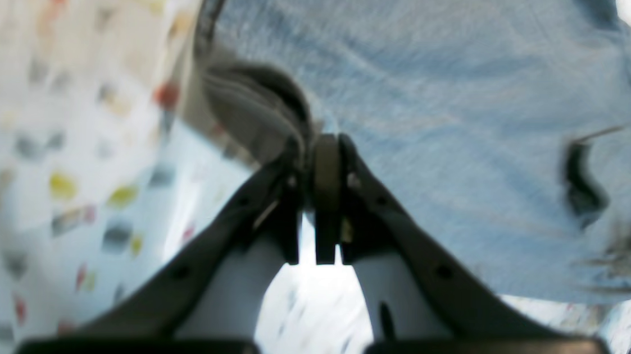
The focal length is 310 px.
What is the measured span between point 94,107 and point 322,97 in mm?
124

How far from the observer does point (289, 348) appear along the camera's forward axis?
0.215 meters

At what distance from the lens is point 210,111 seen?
0.172 m

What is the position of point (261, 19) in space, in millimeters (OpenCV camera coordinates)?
(-31, -89, 171)

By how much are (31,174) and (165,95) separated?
0.233 ft

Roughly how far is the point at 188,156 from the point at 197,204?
28mm

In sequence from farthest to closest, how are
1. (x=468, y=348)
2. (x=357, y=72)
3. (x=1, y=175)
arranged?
(x=357, y=72) > (x=1, y=175) > (x=468, y=348)

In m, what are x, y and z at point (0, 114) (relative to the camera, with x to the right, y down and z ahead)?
(-0.142, -0.028, 0.135)

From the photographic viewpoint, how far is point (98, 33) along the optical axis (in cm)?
14.8

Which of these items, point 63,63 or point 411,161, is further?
point 411,161

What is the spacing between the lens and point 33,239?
0.144 metres

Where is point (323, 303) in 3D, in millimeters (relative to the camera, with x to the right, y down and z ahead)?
(6, 93, 226)

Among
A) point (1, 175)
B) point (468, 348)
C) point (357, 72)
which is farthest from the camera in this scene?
point (357, 72)

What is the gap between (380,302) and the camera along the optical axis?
0.083 metres

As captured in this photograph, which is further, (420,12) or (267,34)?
(420,12)

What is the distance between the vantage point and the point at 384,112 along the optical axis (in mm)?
214

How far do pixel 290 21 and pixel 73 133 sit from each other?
0.128 metres

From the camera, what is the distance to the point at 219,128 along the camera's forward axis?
17.5 cm

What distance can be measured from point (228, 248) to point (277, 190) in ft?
0.086

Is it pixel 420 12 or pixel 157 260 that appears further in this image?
pixel 420 12

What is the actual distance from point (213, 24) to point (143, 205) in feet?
0.345

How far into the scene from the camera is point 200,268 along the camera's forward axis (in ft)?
0.213

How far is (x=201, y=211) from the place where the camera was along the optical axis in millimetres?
177
